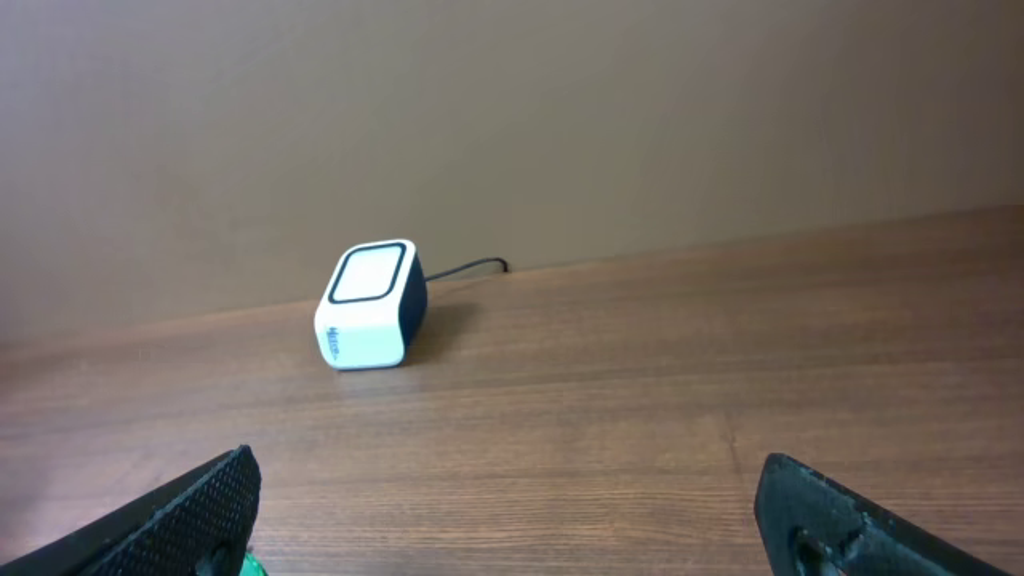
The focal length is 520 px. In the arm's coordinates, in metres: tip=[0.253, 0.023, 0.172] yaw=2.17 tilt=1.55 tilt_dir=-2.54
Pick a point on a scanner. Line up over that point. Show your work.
Scanner: at (368, 304)
Where the gripper would land: below the image
Error right in the image ≈ -0.163 m
Error up in the image ≈ 0.367 m
Image right, in the arm's axes = (cos(yaw), sin(yaw)) = (cos(2.17), sin(2.17)) = (-0.564, 0.826)
Image up, in the arm's axes = (-sin(yaw), cos(yaw)) = (-0.826, -0.564)
Move = error right · image right + error up · image up = -0.163 · (-0.564, 0.826) + 0.367 · (-0.826, -0.564) = (-0.211, -0.342) m
New position = tip + move = (0.253, 0.023) + (-0.211, -0.342) = (0.042, -0.319) m
Length of the move = √((-0.211)² + (-0.342)²) = 0.402 m
Lined up to begin with (within 0.02 m)? 0.402 ≥ 0.02, so no
